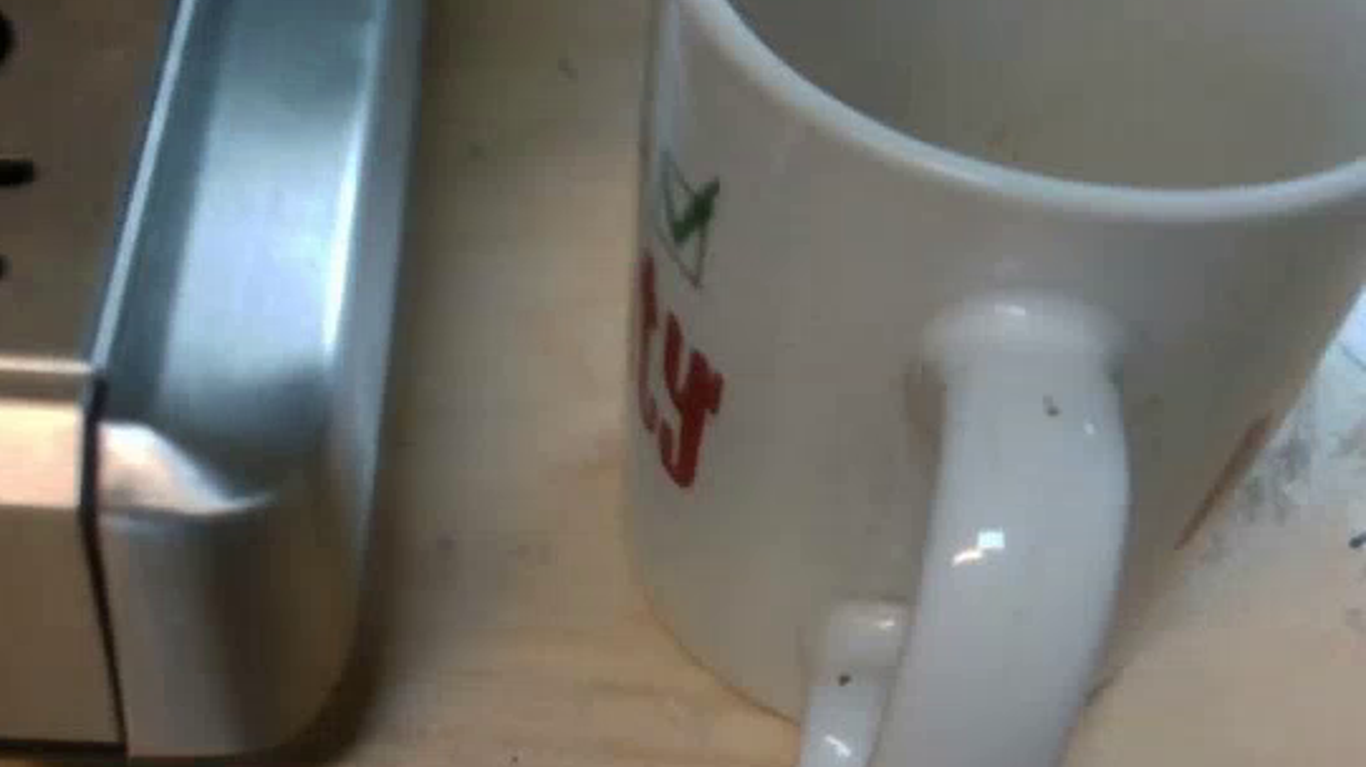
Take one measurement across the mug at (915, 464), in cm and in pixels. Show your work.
True size ≈ 7.3 cm
Edges: (629, 464), (1241, 464)
Apparent size = 1241 − 629 = 612 px
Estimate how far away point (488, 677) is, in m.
0.217
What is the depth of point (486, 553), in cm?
22.9
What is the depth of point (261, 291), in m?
0.180
